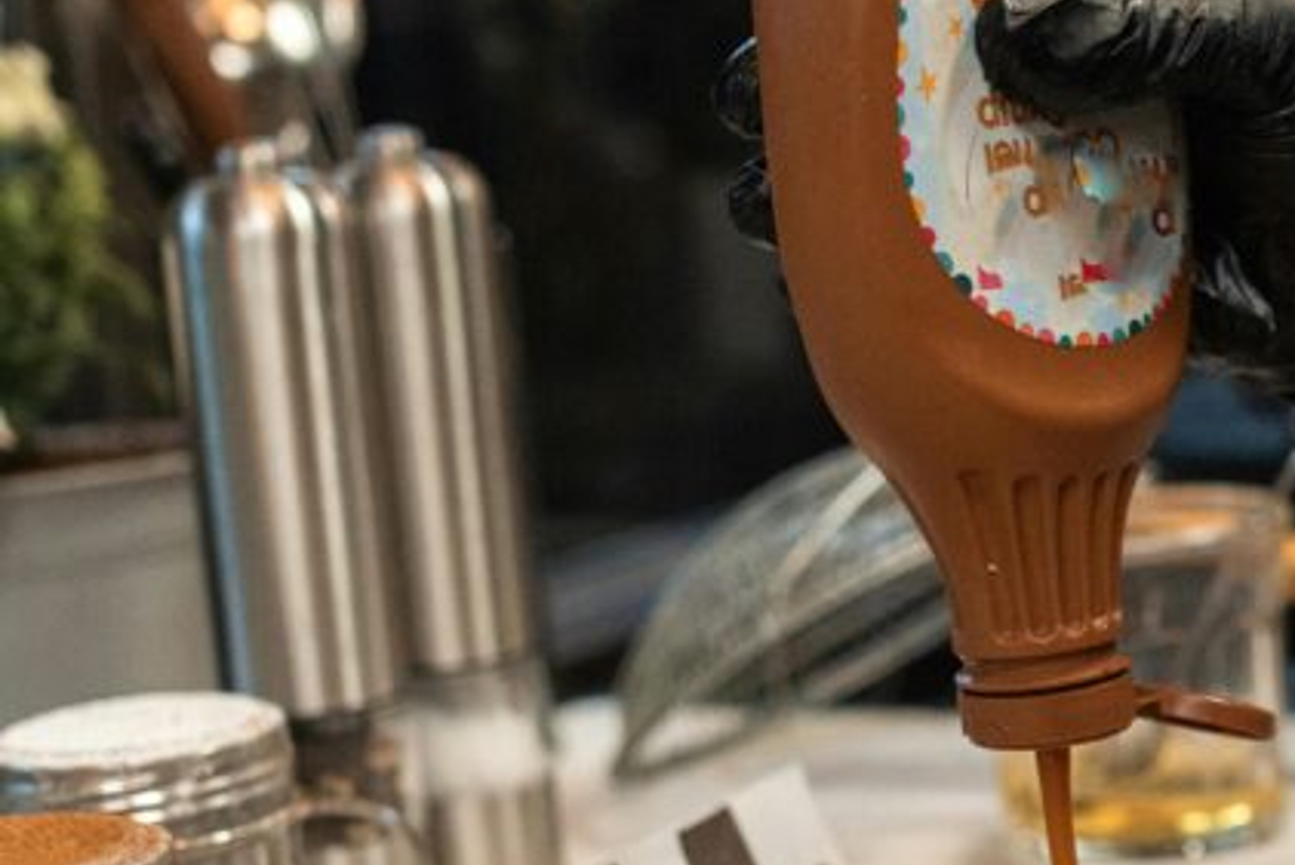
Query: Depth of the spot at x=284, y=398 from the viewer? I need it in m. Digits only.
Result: 1.075
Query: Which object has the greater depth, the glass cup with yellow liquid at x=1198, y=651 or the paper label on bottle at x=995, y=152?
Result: glass cup with yellow liquid
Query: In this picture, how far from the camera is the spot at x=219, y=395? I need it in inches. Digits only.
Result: 42.3
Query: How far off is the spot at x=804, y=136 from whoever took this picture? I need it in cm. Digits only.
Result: 83.6
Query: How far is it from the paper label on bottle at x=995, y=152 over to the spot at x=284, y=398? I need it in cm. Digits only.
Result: 29.2
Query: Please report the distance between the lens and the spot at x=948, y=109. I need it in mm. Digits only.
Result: 833
